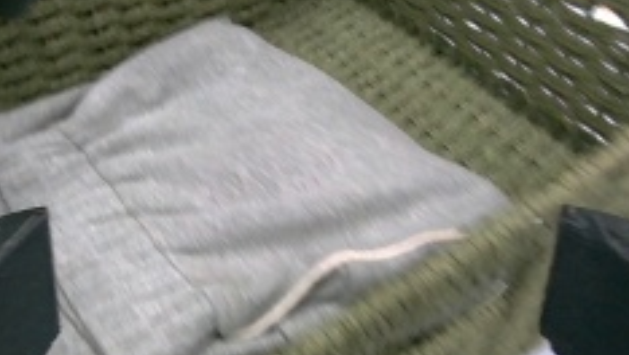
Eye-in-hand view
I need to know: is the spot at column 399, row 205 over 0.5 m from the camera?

no

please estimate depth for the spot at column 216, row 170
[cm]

27.1

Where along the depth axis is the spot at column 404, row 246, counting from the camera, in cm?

21.7

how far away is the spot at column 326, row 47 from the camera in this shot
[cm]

37.2

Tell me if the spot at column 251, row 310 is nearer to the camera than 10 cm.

no

